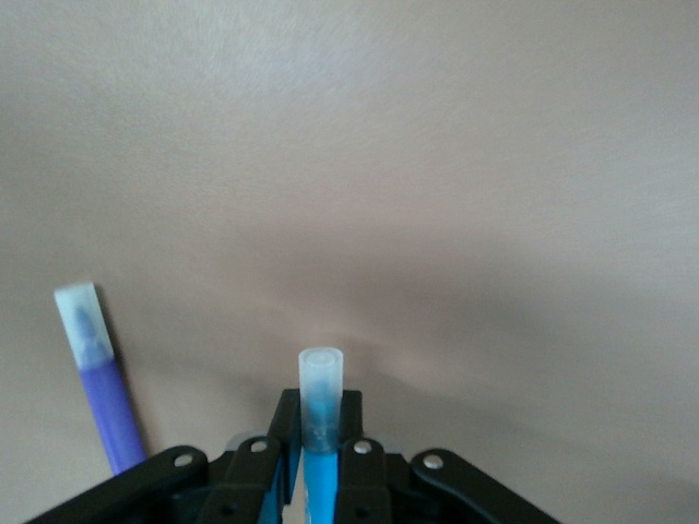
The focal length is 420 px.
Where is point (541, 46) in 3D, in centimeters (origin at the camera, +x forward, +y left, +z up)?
(16.1, -7.3, 8.4)

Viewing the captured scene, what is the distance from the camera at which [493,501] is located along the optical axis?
0.095 meters

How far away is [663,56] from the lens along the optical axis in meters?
0.161

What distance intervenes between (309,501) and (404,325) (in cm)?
8.0

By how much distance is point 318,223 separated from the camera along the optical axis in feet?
0.591

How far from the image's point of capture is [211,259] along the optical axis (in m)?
0.185

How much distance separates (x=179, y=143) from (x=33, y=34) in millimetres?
69

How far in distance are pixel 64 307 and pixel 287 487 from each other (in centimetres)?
12.8

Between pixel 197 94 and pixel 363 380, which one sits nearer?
pixel 197 94

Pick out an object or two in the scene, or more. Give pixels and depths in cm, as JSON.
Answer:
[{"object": "blue marker", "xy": [318, 421], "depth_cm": 14.3}]

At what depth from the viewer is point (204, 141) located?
0.570ft

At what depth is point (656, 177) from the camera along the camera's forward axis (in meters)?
0.171

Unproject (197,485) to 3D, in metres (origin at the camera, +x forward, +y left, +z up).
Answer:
(0.106, 0.039, -0.056)

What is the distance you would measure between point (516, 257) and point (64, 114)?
0.650 feet

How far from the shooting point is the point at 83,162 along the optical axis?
177 millimetres

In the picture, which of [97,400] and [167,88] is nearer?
[167,88]

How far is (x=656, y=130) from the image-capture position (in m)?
0.167

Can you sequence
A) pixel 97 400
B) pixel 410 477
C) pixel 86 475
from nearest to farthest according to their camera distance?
pixel 410 477, pixel 97 400, pixel 86 475
